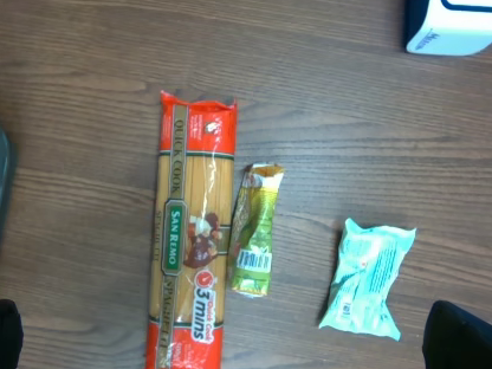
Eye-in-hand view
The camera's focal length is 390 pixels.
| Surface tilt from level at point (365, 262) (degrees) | 7 |
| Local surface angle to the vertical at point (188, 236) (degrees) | 82 |
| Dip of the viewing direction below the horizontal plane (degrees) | 84 |
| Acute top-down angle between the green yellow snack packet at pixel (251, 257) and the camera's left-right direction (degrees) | 82 |
